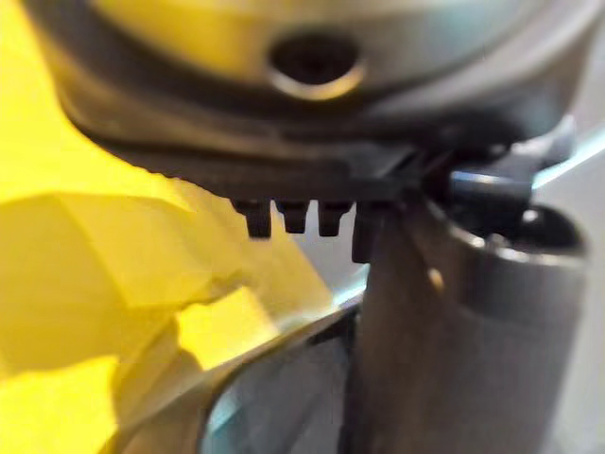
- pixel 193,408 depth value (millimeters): 92
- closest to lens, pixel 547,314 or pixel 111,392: pixel 547,314
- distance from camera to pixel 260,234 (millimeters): 114
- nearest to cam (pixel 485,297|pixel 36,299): pixel 485,297
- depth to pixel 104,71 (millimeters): 45
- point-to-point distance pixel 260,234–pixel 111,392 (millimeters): 74
